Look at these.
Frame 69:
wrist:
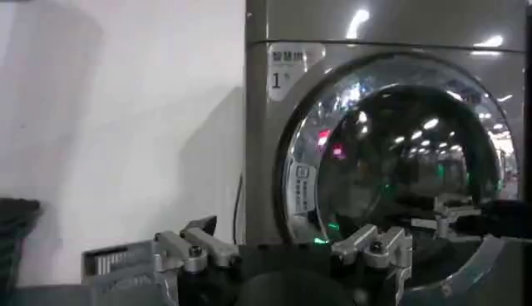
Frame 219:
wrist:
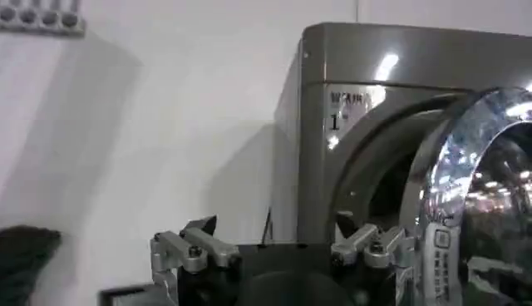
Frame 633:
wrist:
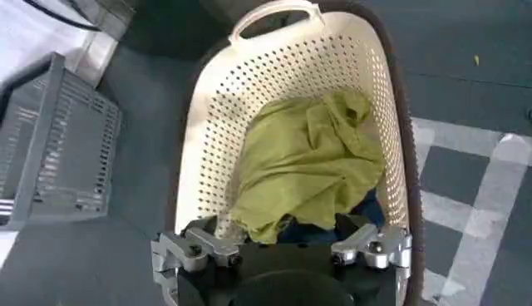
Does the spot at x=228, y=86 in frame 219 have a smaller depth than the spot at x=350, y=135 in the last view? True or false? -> False.
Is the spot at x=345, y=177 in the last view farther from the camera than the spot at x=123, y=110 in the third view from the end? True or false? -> False.
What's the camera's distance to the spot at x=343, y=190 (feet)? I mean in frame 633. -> 1.1 ft.
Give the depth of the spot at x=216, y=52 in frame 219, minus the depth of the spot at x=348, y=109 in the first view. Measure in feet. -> 2.5 ft.
